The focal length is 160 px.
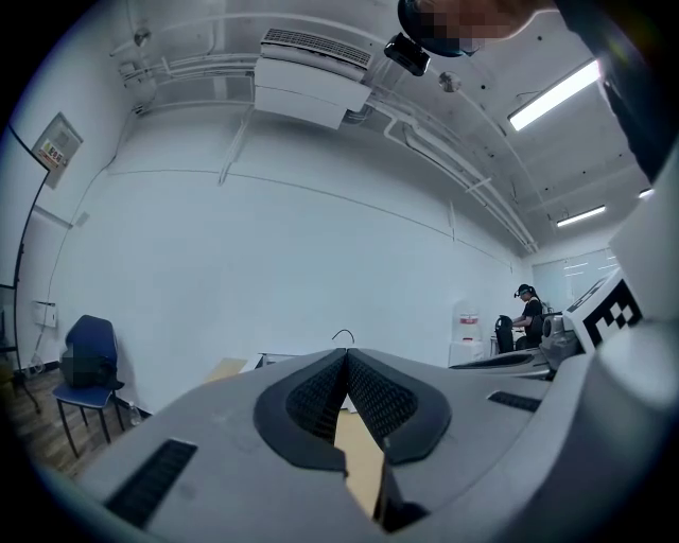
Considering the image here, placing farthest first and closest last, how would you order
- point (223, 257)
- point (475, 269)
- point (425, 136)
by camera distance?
point (475, 269) > point (425, 136) > point (223, 257)

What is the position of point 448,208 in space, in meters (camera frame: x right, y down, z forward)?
(1.430, -0.834, 1.835)

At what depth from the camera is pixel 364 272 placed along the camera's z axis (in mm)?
1223

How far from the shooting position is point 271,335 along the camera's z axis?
0.921m

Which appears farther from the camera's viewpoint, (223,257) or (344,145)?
(344,145)

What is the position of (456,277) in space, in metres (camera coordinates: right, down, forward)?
(1.352, 0.079, 1.643)

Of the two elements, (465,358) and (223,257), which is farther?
(465,358)

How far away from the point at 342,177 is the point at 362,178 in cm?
21.0

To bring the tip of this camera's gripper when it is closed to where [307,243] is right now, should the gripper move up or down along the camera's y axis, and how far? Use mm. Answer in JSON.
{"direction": "up", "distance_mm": 245}

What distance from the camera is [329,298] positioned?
43.05 inches

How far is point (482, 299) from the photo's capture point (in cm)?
181.9

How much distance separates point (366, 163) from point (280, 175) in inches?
34.56

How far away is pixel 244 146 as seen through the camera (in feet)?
3.439

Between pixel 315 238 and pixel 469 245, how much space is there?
2114mm

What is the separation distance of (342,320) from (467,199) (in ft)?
9.218

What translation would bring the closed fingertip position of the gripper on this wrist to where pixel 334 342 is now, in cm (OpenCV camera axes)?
(-5.3, 44.2, 94.3)

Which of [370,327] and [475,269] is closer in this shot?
[370,327]

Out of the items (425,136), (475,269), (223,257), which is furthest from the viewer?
(475,269)

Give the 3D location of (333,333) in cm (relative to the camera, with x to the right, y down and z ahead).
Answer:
(-5.3, 43.6, 106.1)

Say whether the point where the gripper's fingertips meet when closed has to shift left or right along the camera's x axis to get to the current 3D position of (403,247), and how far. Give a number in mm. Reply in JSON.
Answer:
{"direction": "right", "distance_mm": 564}

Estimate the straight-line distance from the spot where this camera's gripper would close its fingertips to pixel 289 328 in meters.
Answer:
0.976

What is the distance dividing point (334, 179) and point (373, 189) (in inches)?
15.37

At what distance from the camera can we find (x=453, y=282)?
5.256 ft

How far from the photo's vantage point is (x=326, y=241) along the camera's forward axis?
1157 mm

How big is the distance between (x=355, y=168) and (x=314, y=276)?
3.690ft

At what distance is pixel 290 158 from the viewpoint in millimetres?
1175

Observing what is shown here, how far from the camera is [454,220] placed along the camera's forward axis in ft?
6.025
